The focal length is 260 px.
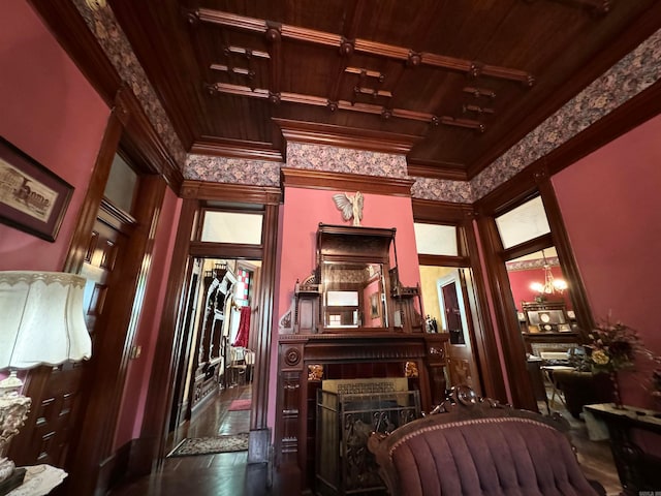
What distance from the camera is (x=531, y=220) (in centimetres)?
338

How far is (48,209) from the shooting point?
1.50 metres

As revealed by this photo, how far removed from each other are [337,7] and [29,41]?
6.67ft

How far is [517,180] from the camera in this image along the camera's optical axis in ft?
11.0

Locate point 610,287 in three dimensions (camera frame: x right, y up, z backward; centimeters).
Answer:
(257, -36, -237)

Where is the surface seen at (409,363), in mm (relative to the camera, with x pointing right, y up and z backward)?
(775, -1130, -2533)

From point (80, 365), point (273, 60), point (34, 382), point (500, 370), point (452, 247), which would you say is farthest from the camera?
point (452, 247)

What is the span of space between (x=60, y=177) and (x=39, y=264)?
0.54 meters

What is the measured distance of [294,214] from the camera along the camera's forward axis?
301 cm

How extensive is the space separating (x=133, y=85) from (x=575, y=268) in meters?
4.52

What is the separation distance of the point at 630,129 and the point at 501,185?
1350mm

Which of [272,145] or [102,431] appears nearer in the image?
[102,431]

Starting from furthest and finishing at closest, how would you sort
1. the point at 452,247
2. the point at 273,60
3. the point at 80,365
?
the point at 452,247 > the point at 273,60 > the point at 80,365

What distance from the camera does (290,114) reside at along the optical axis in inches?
124

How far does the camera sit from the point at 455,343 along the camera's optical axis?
13.2 ft

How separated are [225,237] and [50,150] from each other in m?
1.99

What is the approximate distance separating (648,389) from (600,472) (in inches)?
36.9

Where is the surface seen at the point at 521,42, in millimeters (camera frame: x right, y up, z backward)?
(1794, 1931, -2432)

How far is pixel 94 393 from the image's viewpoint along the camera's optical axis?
6.87 ft

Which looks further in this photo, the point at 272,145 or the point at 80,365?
the point at 272,145

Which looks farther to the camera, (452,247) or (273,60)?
(452,247)

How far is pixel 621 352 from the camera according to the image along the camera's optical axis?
2088mm

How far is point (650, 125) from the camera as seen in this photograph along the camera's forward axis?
217 cm
